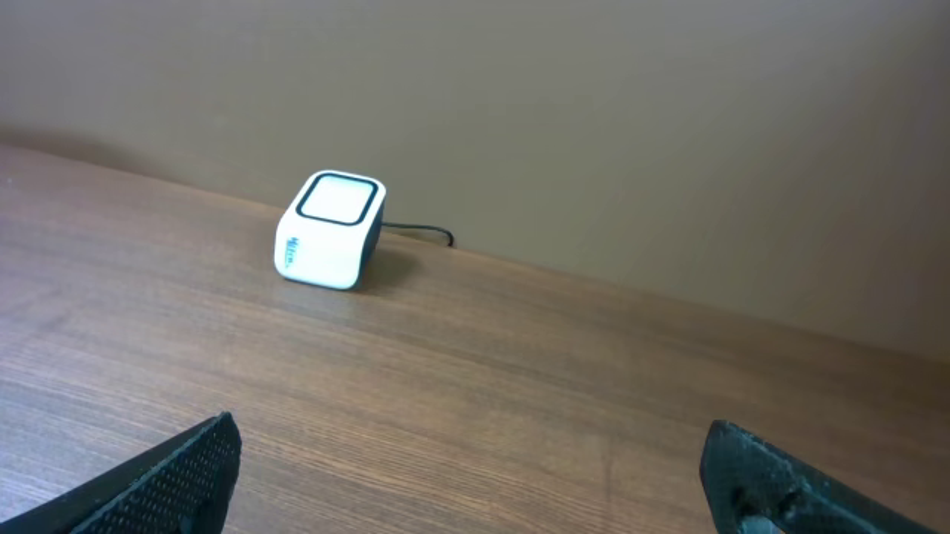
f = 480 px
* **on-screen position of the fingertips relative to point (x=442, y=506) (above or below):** above
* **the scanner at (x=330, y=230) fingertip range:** 16.4 inches
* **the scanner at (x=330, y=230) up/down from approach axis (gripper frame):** 3.8 inches down
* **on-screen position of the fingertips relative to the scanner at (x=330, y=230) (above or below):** below
